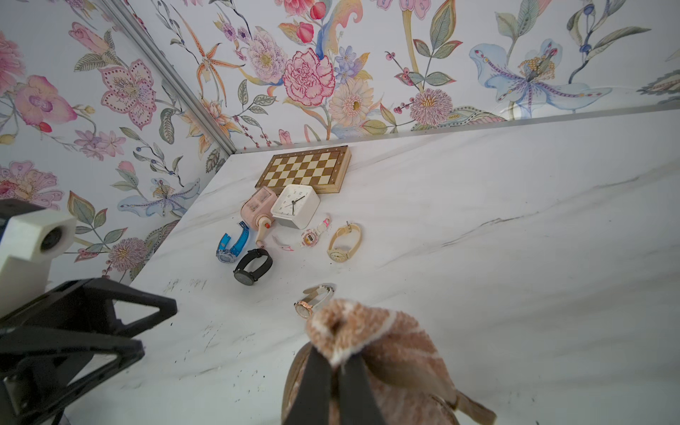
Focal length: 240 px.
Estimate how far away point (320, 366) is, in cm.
7.2
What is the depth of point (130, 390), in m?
0.435
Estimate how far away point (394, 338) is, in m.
0.086
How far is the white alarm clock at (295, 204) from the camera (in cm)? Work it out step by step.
True size ≈ 9.7 cm
Opposite edges: (284, 225), (306, 185)
Size in pixels = sqrt((306 - 284)^2 + (225 - 185)^2) = 46 px
Distance = focal length * true size / size in pixels = 240 * 9.7 / 46 = 50.6 cm
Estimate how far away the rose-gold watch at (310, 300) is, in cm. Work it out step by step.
True size ≈ 7.0 cm
Opposite edges: (296, 312), (331, 285)
Size in pixels = sqrt((331 - 296)^2 + (312 - 285)^2) = 44 px
Distance = focal length * true size / size in pixels = 240 * 7.0 / 44 = 38.2 cm
